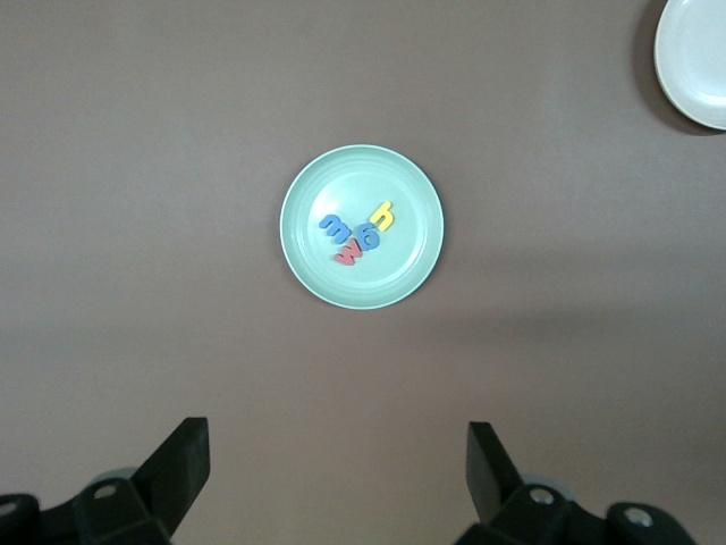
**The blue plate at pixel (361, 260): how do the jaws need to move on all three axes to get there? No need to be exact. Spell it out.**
right zero centimetres, then up five centimetres, then forward forty centimetres

